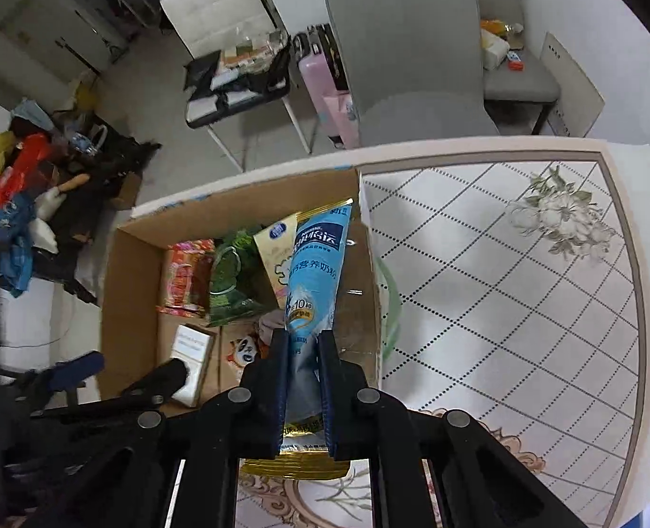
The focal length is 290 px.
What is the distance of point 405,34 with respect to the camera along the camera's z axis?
21.64 inches

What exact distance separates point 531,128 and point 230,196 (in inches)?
51.48

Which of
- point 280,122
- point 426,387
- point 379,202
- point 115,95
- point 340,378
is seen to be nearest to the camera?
point 340,378

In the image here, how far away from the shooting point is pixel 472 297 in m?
0.309

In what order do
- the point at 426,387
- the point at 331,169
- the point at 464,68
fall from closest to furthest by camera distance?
the point at 331,169 < the point at 426,387 < the point at 464,68

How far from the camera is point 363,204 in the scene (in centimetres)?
24.5

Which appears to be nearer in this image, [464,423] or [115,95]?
[464,423]

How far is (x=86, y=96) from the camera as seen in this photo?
2108mm

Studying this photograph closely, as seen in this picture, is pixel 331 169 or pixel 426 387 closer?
pixel 331 169

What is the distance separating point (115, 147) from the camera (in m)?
1.357

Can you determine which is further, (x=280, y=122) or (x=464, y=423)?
(x=280, y=122)

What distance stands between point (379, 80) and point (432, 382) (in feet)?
2.428

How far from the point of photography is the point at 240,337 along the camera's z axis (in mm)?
356

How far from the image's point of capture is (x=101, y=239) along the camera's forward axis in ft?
5.024

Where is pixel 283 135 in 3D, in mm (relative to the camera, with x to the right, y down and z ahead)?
(-200, -638, 1348)

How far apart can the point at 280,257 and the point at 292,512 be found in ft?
1.104

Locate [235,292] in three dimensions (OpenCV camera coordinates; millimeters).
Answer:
(-100, 32, 320)

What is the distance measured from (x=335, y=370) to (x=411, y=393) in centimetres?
25.1

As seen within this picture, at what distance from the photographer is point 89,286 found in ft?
4.794

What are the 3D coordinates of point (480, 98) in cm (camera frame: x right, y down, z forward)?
(46.8, -48.2, 67.6)

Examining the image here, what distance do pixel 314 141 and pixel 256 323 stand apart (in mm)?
1141

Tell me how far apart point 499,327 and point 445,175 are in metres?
0.202

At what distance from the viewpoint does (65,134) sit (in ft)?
4.295
